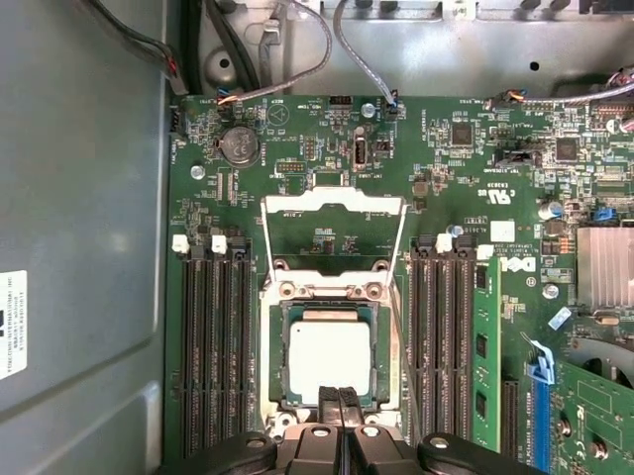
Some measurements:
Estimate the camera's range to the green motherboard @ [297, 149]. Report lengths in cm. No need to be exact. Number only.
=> 22
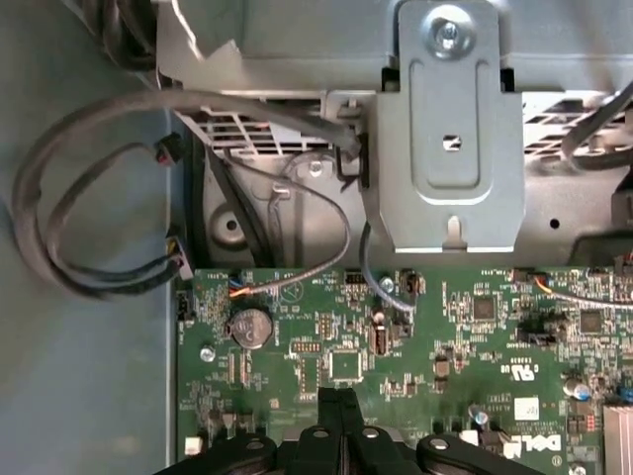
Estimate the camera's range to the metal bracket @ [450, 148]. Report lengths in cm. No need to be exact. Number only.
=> 13
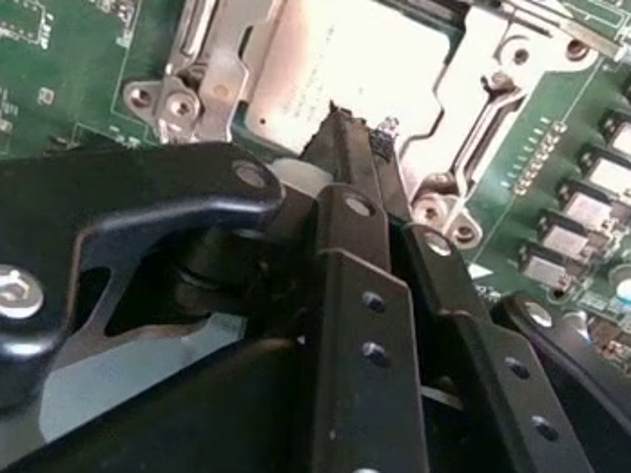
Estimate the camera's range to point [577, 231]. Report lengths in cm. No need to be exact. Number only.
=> 18
